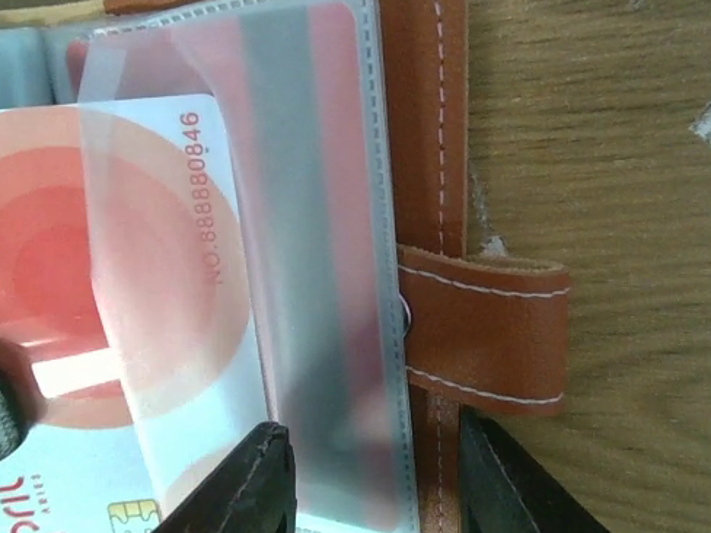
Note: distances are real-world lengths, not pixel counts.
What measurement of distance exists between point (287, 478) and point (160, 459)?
0.03 meters

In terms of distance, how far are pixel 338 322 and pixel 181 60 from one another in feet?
0.15

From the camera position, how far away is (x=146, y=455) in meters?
0.10

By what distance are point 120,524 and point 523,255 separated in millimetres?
86

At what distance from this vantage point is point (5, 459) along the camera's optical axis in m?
0.10

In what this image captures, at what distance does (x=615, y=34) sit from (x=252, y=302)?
6.5 cm

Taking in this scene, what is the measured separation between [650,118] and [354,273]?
0.05 meters

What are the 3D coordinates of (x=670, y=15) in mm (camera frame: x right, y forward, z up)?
(41, 72, 33)

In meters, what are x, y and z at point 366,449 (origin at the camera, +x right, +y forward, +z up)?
(0.002, 0.093, -0.030)

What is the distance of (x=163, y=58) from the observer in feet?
0.28

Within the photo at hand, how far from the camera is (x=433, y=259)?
0.261 feet

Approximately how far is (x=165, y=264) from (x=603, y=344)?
6.9 cm

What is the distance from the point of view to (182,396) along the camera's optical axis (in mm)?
97

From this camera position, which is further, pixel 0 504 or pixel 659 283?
pixel 0 504

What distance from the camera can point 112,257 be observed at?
9.1 centimetres

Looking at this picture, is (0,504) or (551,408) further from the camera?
(0,504)

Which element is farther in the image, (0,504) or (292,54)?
(0,504)

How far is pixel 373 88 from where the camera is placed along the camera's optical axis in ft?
0.25

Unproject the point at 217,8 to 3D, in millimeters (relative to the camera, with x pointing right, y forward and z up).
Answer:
(-19, 80, 37)

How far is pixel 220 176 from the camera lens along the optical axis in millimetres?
86

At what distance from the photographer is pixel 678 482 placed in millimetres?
86
